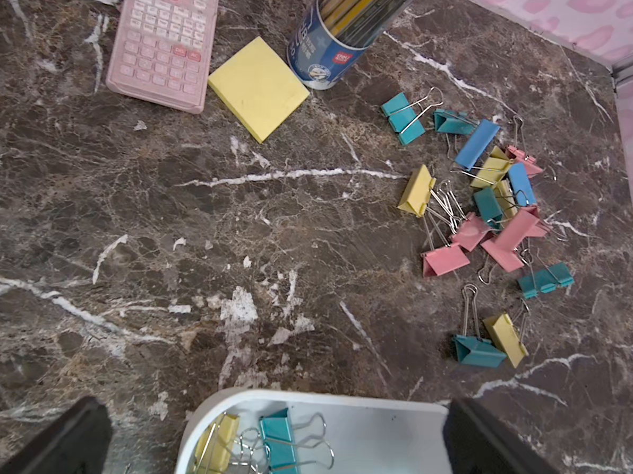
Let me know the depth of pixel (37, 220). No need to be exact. 10 in
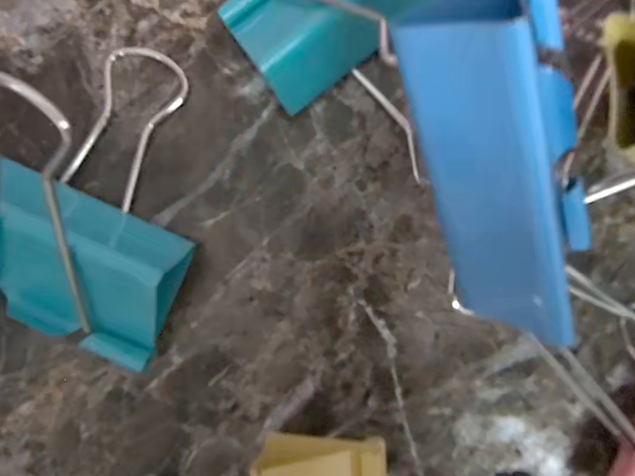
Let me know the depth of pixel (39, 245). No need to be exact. 5 in
